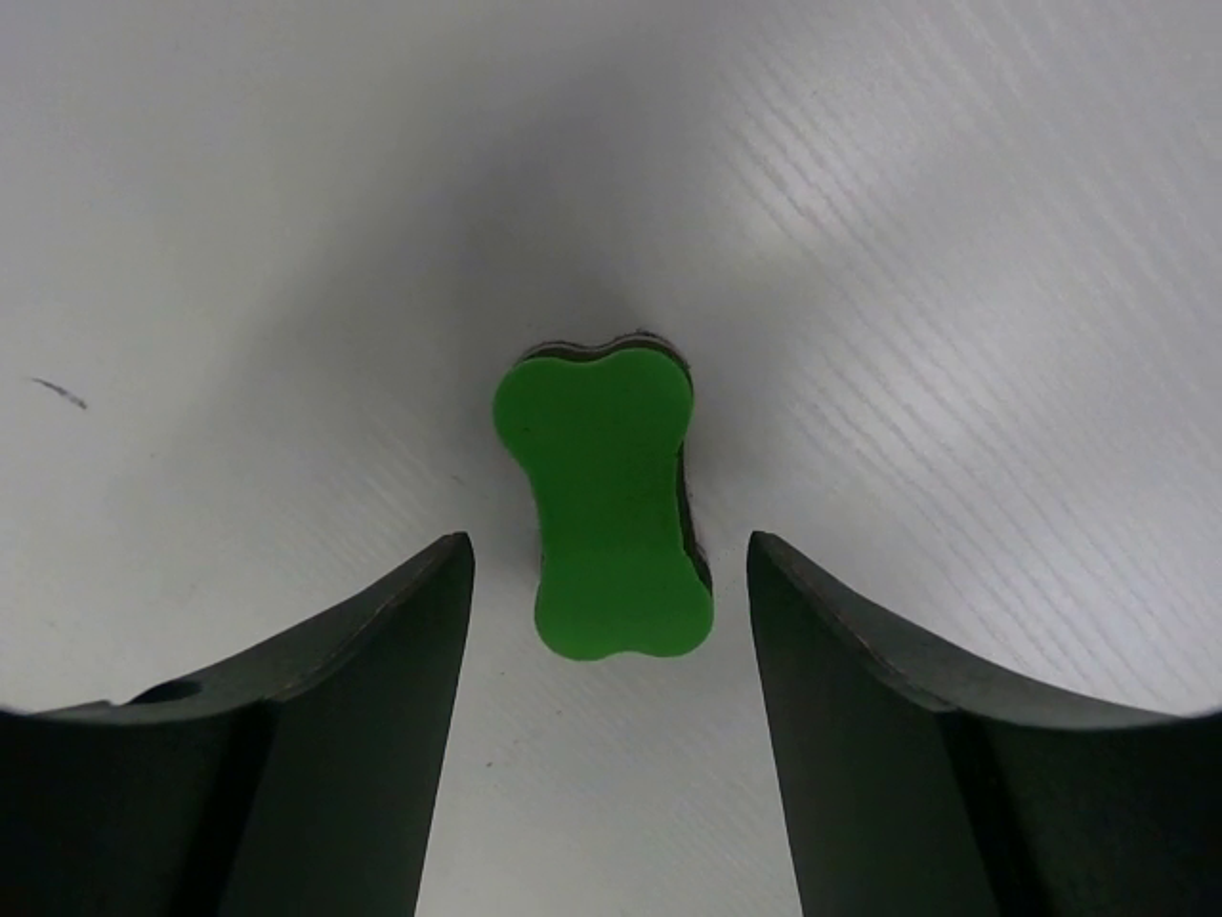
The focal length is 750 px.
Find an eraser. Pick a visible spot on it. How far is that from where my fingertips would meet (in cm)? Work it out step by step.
Where the fingertips would meet: pixel (606, 556), depth ~ 14.9 cm
Eraser: pixel (606, 499), depth ~ 15.7 cm
Ahead = object depth - fingertip depth = 15.7 - 14.9 = 0.8 cm
Right of the fingertips ~ 0.0 cm
Down from the fingertips ~ -1.1 cm
Distance = sqrt(ahead**2 + right**2 + down**2) = sqrt(0.8**2 + 0.0**2 + (-1.1)**2) = 1.4 cm
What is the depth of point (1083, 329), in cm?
15.1
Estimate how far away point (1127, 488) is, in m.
0.162
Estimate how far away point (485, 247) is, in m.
0.154
